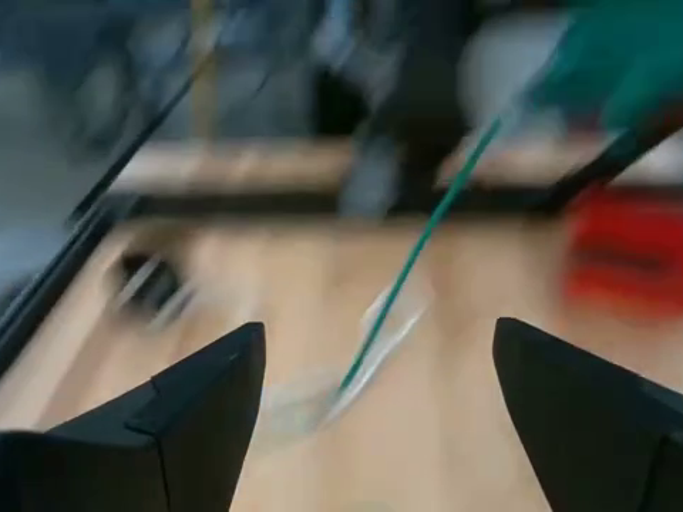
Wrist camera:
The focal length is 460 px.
Find the distance between pixel [271, 303] and the camera.
A) 284 mm
B) 188 mm
C) 430 mm
D) 651 mm
Answer: C
Pixel [511, 313] — depth?
A) 405 mm
B) 588 mm
C) 855 mm
D) 1242 mm
Answer: A
Length of the straight line joining pixel [271, 303] and pixel [399, 59]?
A) 249 mm
B) 451 mm
Answer: A
Which is the more distant of pixel [29, 147] and pixel [399, 150]?
A) pixel [399, 150]
B) pixel [29, 147]
Answer: B
Pixel [29, 147] to pixel [175, 49], how far?
A) 981 mm
B) 1575 mm
C) 2527 mm
Answer: A
Say whether pixel [672, 216] is located less than 1000 mm from the camera that shot this.
A) No
B) Yes
Answer: B
Tell me how far into the scene pixel [175, 49] sits, measured from the camera.
A) 17806 mm
B) 2271 mm
C) 4512 mm
D) 8963 mm
Answer: B
What's the distance from my viewpoint to pixel [399, 59]?
A) 235 mm
B) 409 mm
Answer: B
